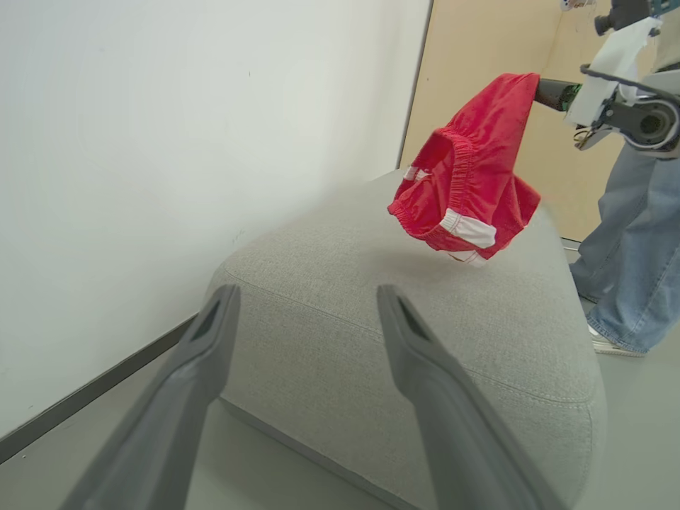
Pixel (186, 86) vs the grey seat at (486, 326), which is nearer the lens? The grey seat at (486, 326)
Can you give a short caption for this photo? A robot gripper holds up a piece of clothing over a rounded upholstered seat beside a plain wall.
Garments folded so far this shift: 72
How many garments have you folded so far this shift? You said 72 garments have been folded so far this shift.
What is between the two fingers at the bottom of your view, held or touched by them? Nothing, they're open and empty.
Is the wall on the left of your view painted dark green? No, the wall on the left is white.
